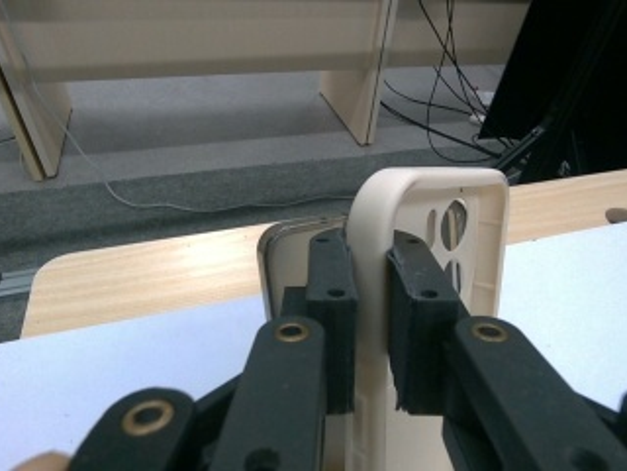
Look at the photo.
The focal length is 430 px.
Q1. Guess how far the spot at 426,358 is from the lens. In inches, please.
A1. 3.1 in.

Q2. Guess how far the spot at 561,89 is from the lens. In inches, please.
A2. 50.3 in.

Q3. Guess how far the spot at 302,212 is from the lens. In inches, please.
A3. 56.7 in.

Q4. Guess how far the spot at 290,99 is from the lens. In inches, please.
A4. 82.2 in.

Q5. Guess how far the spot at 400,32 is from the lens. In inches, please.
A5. 58.8 in.

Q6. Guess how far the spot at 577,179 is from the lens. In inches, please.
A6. 19.1 in.

